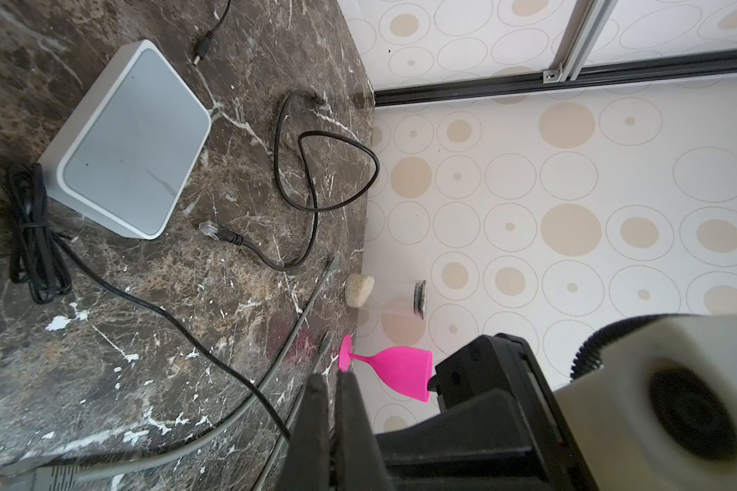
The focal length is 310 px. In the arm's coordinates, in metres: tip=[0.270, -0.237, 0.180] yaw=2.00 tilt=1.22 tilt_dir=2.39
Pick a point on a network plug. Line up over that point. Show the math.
Network plug: pixel (208, 228)
Going straight down, the gripper lands at: (5, 310)
Error right in the image ≈ 0.128 m
Error up in the image ≈ 0.021 m
Image right, in the arm's axes = (cos(yaw), sin(yaw)) = (cos(2.00), sin(2.00)) = (-0.416, 0.909)
Image up, in the arm's axes = (-sin(yaw), cos(yaw)) = (-0.909, -0.416)
Move = error right × image right + error up × image up = 0.128 × (-0.416, 0.909) + 0.021 × (-0.909, -0.416) = (-0.072, 0.108) m
Target = tip + move = (0.270, -0.237) + (-0.072, 0.108) = (0.198, -0.129) m
Length of the move = √((-0.072)² + 0.108²) = 0.130 m
Lined up before the move (within 0.02 m)? 0.130 ≥ 0.02, so no
